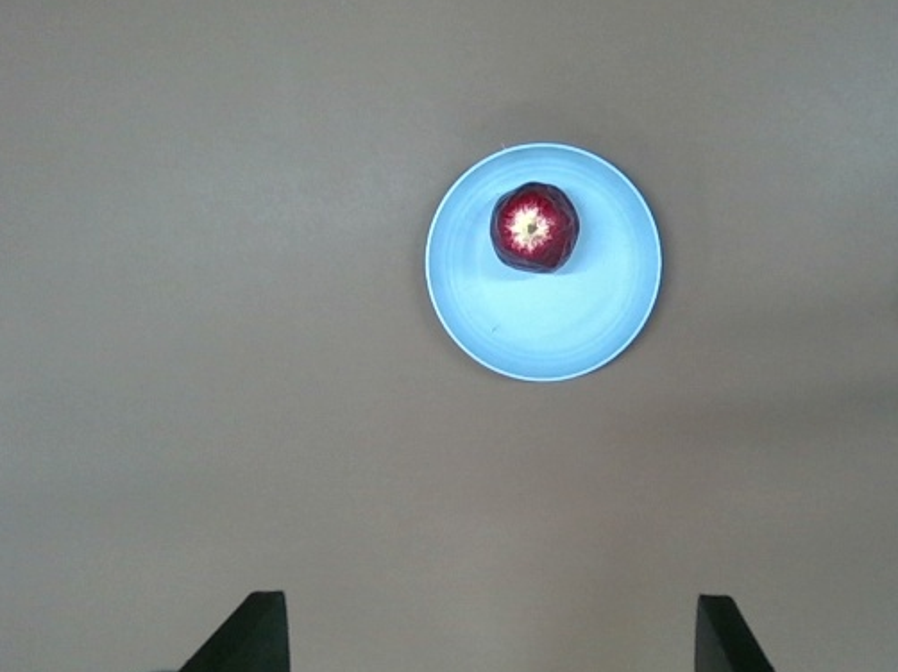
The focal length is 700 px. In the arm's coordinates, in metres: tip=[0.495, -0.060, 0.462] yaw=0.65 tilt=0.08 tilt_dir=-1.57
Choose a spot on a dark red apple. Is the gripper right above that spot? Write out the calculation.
Dark red apple: pixel (535, 224)
Going straight down, the gripper lands at: (548, 366)
Offset right in the picture ≈ -0.005 m
Offset up in the picture ≈ 0.118 m
Picture right, in the arm's axes = (cos(yaw), sin(yaw)) = (cos(0.65), sin(0.65)) = (0.796, 0.605)
Picture up, in the arm's axes = (-sin(yaw), cos(yaw)) = (-0.605, 0.796)
Move = offset right × picture right + offset up × picture up = -0.005 × (0.796, 0.605) + 0.118 × (-0.605, 0.796) = (-0.075, 0.091) m
New position = tip + move = (0.495, -0.060) + (-0.075, 0.091) = (0.420, 0.031) m
Length of the move = √((-0.075)² + 0.091²) = 0.118 m
Lined up (within 0.02 m)? 0.118 ≥ 0.02, so no
